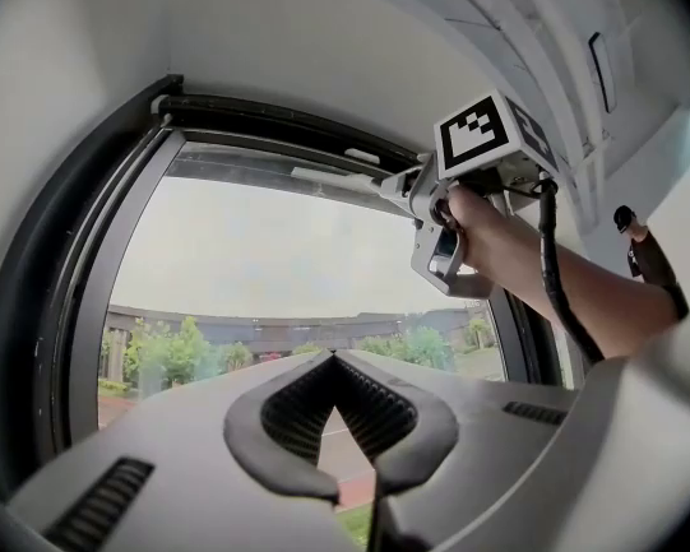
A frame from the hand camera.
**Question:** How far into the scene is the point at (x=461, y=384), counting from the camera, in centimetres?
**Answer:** 6.9 centimetres

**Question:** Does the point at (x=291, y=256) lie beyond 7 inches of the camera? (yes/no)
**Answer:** yes

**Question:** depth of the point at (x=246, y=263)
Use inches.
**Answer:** 11.4 inches

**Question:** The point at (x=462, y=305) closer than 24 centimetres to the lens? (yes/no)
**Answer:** no

